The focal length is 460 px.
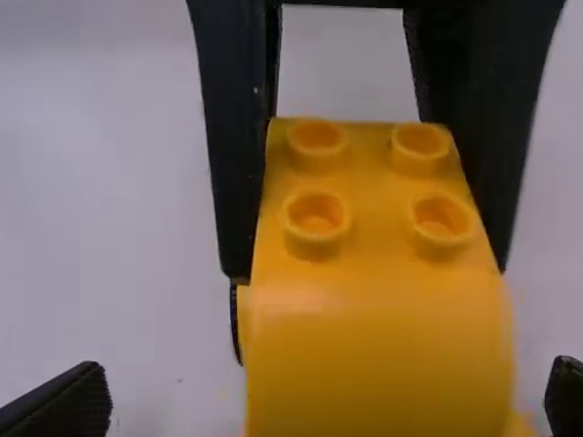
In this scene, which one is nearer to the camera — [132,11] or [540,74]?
[540,74]

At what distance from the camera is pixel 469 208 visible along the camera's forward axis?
0.059m

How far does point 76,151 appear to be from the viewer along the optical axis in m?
0.194

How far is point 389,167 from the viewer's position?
6.8 cm

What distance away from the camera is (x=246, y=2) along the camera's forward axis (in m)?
0.060

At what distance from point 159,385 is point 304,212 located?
0.084 meters

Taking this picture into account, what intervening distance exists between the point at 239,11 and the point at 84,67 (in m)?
0.213

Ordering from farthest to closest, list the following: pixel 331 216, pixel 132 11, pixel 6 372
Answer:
pixel 132 11
pixel 6 372
pixel 331 216

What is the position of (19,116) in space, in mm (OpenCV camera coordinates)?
(-125, -47, 217)

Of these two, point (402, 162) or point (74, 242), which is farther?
point (74, 242)

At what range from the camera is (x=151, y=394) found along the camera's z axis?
121mm

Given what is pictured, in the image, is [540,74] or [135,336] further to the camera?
[135,336]

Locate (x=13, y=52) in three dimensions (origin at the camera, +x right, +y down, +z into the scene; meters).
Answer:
(-0.153, -0.091, 0.260)

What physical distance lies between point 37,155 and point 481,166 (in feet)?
0.617

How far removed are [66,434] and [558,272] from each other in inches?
5.10

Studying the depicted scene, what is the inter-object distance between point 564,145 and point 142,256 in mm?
157

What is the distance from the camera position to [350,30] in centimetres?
23.8

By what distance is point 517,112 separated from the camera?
0.061 meters

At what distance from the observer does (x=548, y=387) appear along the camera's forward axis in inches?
3.58

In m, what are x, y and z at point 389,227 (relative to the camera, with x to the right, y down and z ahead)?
(0.013, 0.001, 0.059)

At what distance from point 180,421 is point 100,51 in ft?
0.685

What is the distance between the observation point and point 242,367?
0.402 ft

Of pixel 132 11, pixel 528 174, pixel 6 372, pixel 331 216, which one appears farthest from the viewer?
pixel 132 11
